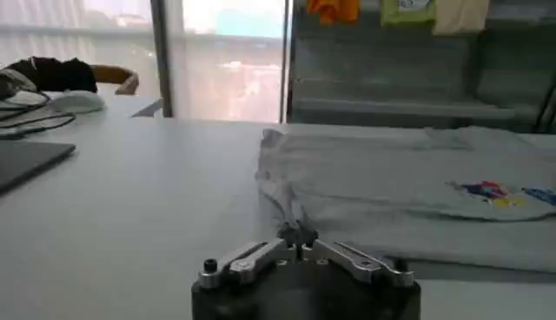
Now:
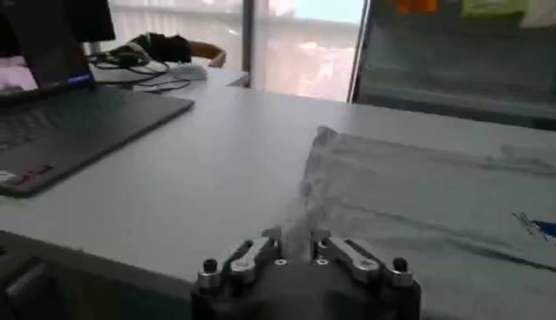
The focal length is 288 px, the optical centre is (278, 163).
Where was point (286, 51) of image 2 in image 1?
[208, 70]
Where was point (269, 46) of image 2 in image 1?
[190, 66]
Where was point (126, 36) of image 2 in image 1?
[2, 61]
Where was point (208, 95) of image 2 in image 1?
[105, 130]
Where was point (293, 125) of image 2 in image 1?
[221, 164]
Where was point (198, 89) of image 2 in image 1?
[90, 124]
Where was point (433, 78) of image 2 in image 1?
[362, 87]
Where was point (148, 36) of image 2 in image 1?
[31, 61]
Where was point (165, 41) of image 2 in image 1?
[57, 66]
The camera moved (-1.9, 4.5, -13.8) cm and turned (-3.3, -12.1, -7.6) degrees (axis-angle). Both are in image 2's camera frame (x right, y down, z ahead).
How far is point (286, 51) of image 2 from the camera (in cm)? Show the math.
In image 1: (208, 70)
Lens distortion: small
Corrected for the turn = (208, 70) rotated by (3.3, 12.1, 7.6) degrees = (283, 49)
Parallax in x = 283 - 286 = -3 px, too small to triangulate
Estimated depth ≈ 180.7 cm
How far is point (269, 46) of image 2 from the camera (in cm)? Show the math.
In image 1: (190, 66)
Lens distortion: small
Corrected for the turn = (190, 66) rotated by (3.3, 12.1, 7.6) degrees = (266, 44)
Parallax in x = 266 - 269 = -3 px, too small to triangulate
Estimated depth ≈ 182.4 cm
